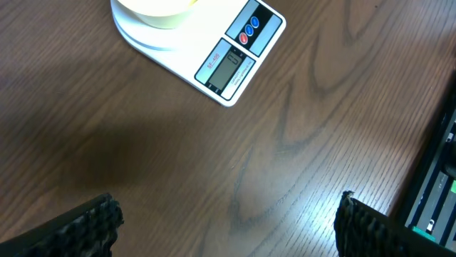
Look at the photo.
To line the gripper up with the red button seen at column 243, row 36 in its own frame, it must move 0.05 m up.
Between the pale yellow bowl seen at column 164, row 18 and the blue button seen at column 254, row 20, the closer to the fingers is the pale yellow bowl.
The side-to-side move that centers the gripper on the scale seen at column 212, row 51 is 0.02 m to the left.
The red button seen at column 243, row 36 is positioned to the gripper's right.
From the lens, the red button seen at column 243, row 36 is about 0.31 m away.
On the wrist cam picture, the scale is away from where the fingers aim, vertically, by 0.03 m up.
Along the tool axis, the scale sits beyond the tool tip by 0.24 m.
